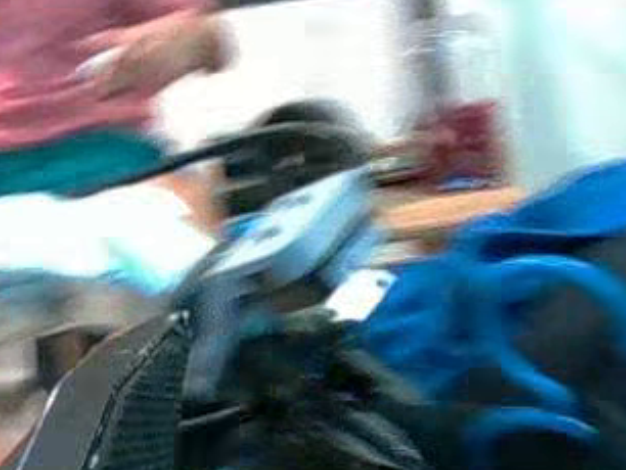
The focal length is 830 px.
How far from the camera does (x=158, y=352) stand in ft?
0.320

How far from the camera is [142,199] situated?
313 millimetres

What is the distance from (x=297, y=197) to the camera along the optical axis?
1.051 feet

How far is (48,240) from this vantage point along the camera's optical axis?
0.312m

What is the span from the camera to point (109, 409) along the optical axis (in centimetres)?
8.4

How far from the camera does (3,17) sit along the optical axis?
44.89 inches

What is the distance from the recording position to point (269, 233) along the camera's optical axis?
30.4cm

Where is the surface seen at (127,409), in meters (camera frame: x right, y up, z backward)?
(-0.019, -0.018, -0.086)

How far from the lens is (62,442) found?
0.080m

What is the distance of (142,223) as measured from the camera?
0.304 m
